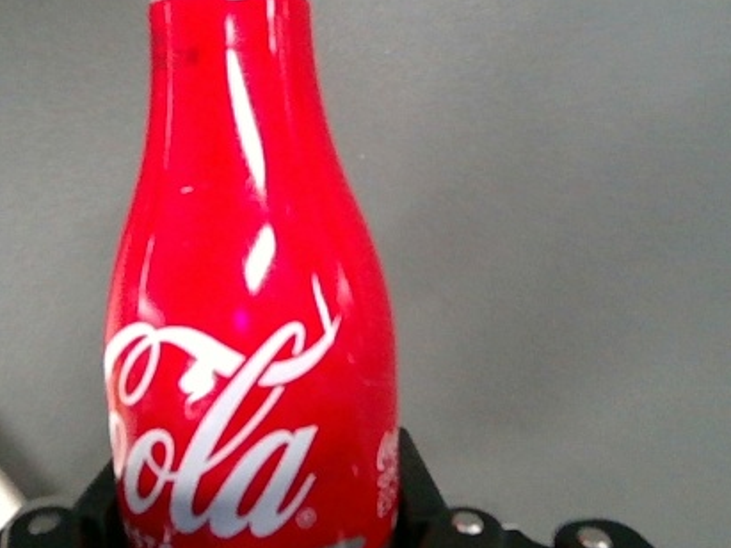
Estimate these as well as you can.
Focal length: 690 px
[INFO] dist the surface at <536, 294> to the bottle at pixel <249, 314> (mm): 204
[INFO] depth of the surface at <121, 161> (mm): 252
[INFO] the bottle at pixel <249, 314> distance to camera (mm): 97
